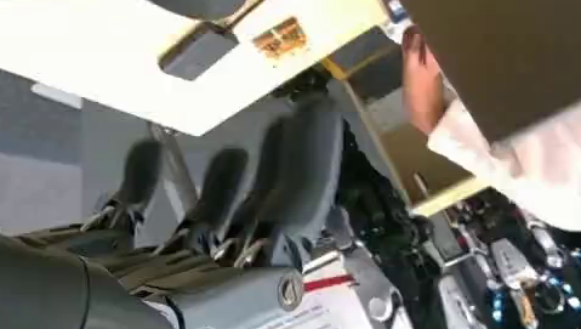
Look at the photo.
the surface at column 33, row 13 distance to camera:
38.8 centimeters
sensor-to-surface at column 129, row 40 distance:
47.2 centimeters
range offset the surface at column 444, row 306 behind the surface at column 569, row 49:
171.9 centimeters
